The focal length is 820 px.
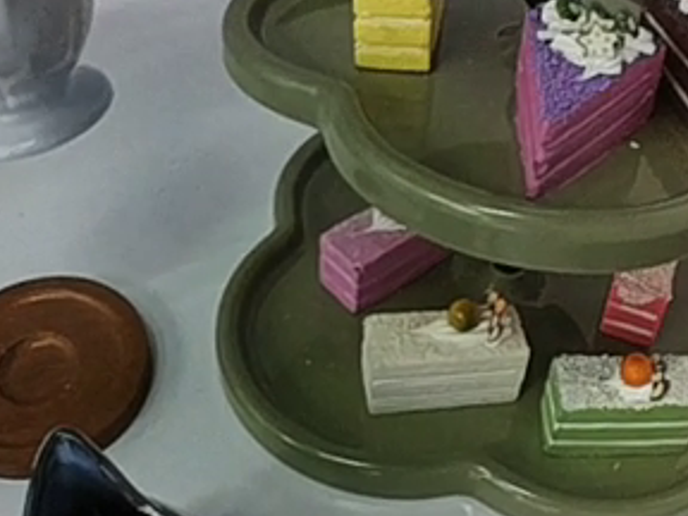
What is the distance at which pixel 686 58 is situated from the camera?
261mm

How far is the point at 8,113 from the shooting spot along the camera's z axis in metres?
0.277

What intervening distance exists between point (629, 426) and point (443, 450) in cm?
7.6

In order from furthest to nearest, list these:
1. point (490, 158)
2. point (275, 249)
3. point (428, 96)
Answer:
point (275, 249), point (428, 96), point (490, 158)

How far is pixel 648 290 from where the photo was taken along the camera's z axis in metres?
0.348

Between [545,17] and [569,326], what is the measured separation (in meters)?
0.166

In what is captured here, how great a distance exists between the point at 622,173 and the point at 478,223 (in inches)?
2.45

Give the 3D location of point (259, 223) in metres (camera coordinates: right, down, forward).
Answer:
(-0.045, -0.018, 0.432)

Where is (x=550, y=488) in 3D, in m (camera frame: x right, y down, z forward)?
(0.081, 0.089, 0.304)

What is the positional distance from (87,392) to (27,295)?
7.0cm

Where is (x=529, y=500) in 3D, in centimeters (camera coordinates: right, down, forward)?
(7.2, 9.2, 30.1)

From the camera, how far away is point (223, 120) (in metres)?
0.500

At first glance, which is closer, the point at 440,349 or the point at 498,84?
the point at 498,84

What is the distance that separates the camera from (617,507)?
29.6cm

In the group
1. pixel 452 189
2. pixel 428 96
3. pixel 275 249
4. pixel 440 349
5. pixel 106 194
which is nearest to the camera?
pixel 452 189

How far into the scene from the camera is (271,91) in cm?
27.2

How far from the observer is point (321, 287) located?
1.282ft

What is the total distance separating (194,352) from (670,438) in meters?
0.213

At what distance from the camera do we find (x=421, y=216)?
0.223m

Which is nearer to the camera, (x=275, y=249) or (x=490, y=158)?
(x=490, y=158)

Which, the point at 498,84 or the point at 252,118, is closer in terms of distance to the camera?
the point at 498,84

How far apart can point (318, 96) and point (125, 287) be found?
186 millimetres

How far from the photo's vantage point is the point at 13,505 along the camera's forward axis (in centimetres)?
31.3
